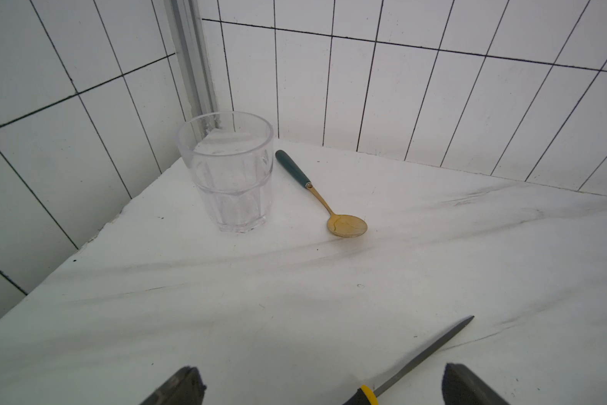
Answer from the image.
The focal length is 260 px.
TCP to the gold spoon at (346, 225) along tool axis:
18 cm
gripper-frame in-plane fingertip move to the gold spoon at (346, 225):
Right by 4 cm; down by 3 cm
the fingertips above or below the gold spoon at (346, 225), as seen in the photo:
Below
